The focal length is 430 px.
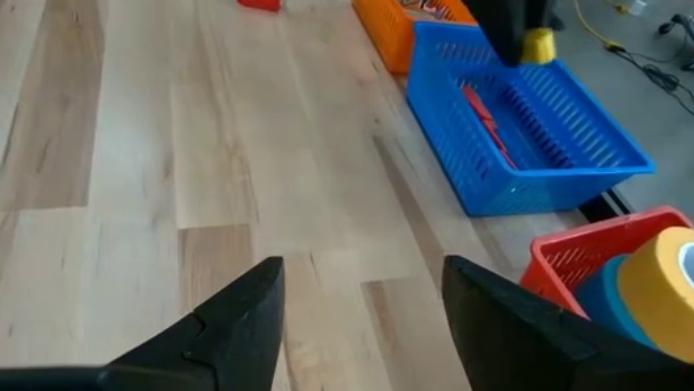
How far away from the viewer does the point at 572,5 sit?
10.475ft

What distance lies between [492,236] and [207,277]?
0.575 ft

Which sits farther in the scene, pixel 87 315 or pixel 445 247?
pixel 445 247

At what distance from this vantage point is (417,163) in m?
0.30

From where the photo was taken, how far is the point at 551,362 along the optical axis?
64 mm

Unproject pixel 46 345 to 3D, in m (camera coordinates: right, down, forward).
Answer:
(-0.125, 0.063, 0.170)

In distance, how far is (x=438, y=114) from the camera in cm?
29.9

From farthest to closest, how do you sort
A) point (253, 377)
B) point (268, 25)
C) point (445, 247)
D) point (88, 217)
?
1. point (268, 25)
2. point (445, 247)
3. point (88, 217)
4. point (253, 377)

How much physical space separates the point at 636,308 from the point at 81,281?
249 mm

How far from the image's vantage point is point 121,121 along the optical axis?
25.8 centimetres

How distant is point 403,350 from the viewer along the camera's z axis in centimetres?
20.9

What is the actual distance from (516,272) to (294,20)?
0.29 meters

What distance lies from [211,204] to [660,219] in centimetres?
24.7

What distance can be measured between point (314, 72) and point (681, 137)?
2648 millimetres

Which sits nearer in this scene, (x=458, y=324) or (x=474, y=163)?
(x=458, y=324)

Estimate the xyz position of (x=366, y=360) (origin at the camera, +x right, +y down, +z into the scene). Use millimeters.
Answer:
(9, 78, 201)

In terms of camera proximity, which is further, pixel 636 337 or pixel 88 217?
pixel 88 217

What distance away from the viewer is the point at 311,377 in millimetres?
190

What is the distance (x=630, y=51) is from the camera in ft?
9.42

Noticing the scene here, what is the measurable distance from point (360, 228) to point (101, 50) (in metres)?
0.23

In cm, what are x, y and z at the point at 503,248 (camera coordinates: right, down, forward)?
(9.8, 3.3, 26.9)

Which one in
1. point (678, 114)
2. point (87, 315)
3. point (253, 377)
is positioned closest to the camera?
point (253, 377)

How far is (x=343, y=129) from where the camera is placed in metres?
0.31
